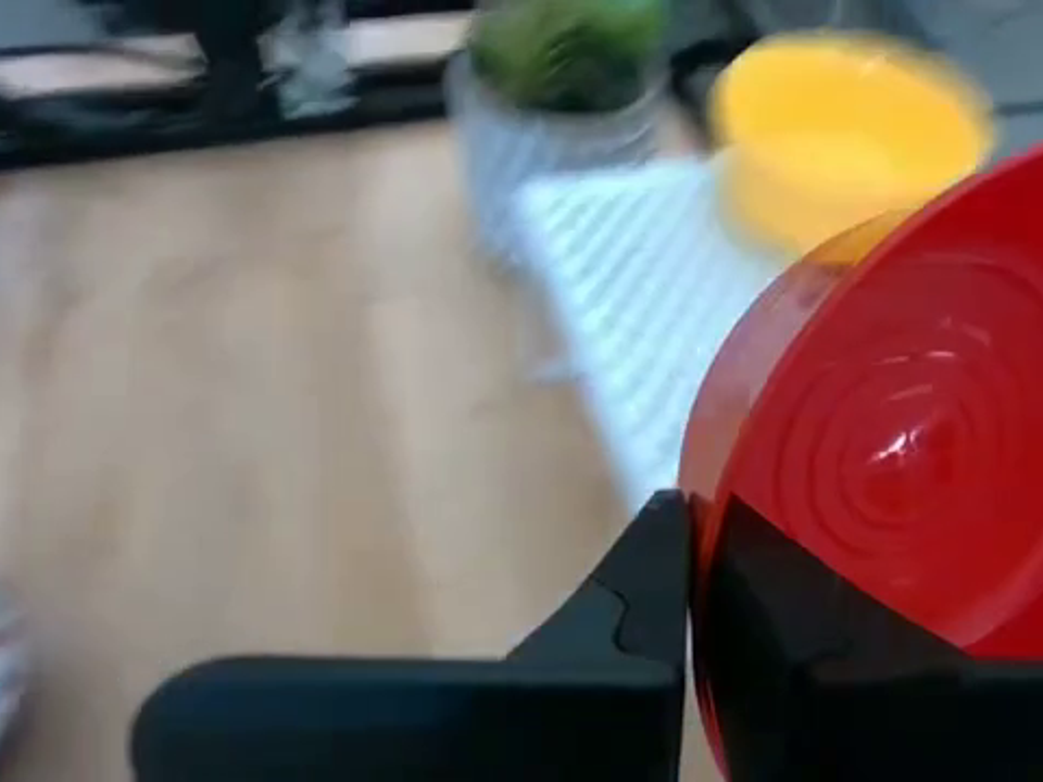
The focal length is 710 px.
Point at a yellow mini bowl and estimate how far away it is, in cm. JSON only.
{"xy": [850, 118], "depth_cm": 35.3}
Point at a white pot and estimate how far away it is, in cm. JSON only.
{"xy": [520, 144], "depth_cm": 40.7}
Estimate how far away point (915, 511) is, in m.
0.15
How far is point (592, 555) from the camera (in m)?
0.37
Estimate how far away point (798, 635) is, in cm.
6.3
